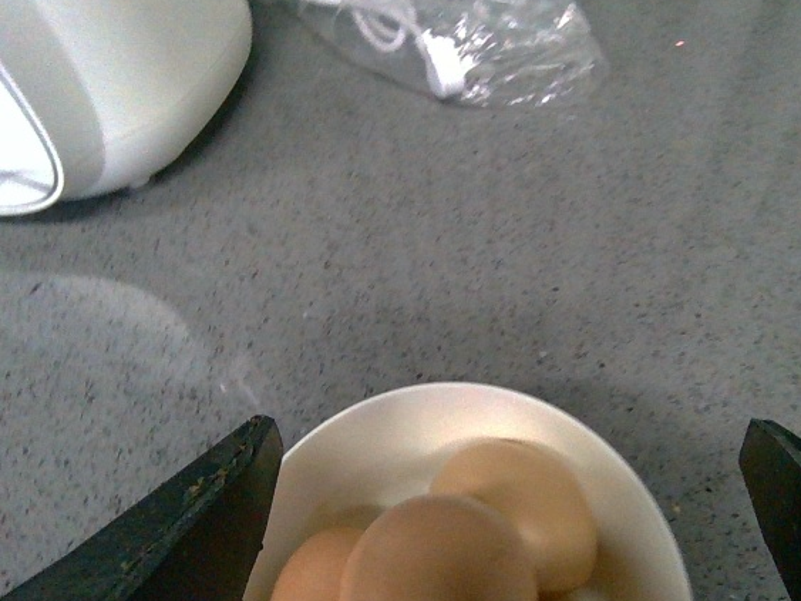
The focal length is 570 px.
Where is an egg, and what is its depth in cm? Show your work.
Position in the image: (441, 570)
Opposite edges: (345, 568), (532, 568)
Apparent size = 532 - 345 = 187 px
Physical size ~ 3.8 cm
Depth = focal length * physical size / apparent size = 570 * 3.8 / 187 = 11.6 cm
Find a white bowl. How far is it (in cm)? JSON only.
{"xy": [377, 453], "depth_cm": 17.4}
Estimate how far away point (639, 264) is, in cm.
26.3
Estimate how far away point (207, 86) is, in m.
0.312
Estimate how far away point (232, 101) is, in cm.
37.5
